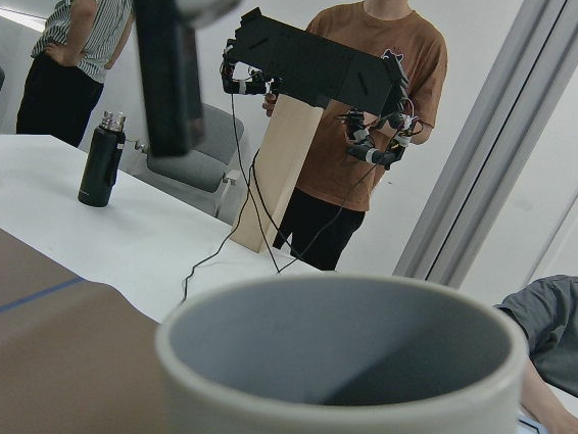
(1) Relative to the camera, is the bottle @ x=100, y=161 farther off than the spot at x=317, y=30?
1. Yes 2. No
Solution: 2.
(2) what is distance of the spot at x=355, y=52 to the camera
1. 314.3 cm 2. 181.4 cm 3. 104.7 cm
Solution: 3.
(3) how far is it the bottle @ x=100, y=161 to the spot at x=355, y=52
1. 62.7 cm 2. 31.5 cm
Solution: 1.
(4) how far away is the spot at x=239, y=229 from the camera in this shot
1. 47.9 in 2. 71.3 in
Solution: 1.
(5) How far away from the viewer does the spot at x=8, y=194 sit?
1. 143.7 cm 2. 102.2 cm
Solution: 2.
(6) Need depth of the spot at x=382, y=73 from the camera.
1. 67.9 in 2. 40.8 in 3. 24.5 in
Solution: 2.
